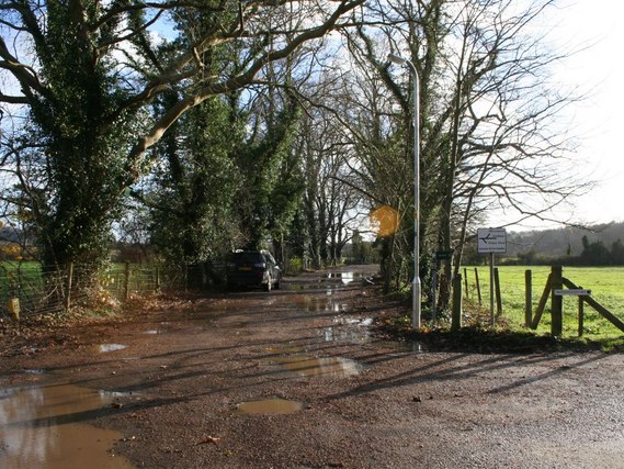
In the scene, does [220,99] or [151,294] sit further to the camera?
[220,99]

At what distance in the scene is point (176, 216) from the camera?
22729 mm

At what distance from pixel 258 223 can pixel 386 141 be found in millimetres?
13047

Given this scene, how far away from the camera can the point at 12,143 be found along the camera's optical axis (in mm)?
14401

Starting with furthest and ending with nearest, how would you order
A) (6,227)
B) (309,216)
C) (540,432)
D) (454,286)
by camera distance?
(309,216), (6,227), (454,286), (540,432)

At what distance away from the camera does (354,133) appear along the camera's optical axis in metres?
19.2

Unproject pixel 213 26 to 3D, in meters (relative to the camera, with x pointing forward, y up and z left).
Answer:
(16.05, 6.16, 2.93)

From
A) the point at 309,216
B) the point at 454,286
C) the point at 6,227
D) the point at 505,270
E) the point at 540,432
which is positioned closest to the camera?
the point at 540,432

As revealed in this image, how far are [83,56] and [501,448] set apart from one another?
15.2 m

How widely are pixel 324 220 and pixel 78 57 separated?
45.1 meters

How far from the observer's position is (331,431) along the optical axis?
5.51 m

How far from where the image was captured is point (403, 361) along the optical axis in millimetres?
8919

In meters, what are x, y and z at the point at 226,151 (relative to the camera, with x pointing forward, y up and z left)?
(24.39, 3.77, 3.86)

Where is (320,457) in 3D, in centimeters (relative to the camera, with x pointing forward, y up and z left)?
(482, -199, -8)

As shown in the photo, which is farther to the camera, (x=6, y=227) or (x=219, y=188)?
(x=219, y=188)

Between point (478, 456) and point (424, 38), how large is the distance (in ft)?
48.6

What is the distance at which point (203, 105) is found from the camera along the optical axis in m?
22.9

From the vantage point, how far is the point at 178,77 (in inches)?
614

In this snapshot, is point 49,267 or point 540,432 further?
point 49,267

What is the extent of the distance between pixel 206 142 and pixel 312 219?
31885 mm

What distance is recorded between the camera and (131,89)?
16.9 meters

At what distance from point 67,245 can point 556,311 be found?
12.3 m

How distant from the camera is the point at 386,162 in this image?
19.2m
